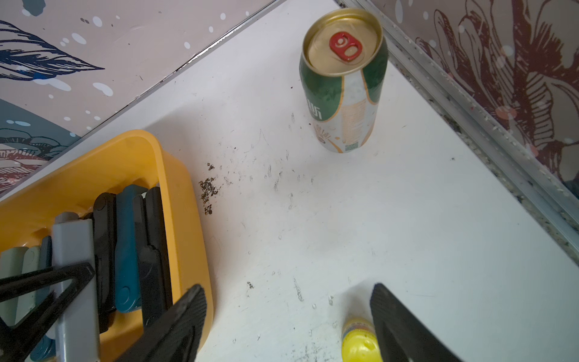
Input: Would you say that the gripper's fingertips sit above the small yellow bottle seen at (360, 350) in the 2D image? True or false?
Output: true
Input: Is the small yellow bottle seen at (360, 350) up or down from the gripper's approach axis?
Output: down
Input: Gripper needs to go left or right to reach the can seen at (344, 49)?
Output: right
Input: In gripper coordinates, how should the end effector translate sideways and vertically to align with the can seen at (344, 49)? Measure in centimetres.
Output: right: 3.7 cm; up: 9.9 cm
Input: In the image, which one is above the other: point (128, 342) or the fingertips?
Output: the fingertips
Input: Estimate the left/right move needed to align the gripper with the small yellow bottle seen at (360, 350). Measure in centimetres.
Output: right: 5.5 cm
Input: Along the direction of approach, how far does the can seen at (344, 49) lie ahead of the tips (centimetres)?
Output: 9.8 cm
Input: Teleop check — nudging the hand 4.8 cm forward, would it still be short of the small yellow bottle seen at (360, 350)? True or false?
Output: false
